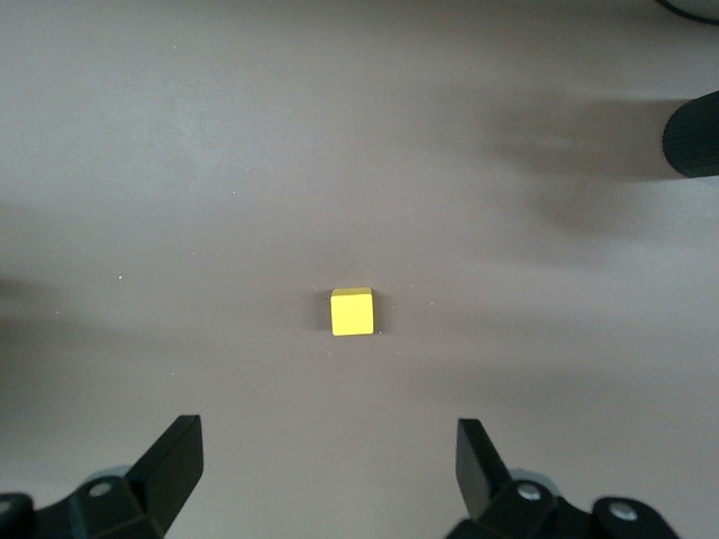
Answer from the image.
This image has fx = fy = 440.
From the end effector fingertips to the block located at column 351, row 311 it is 36.0 cm.
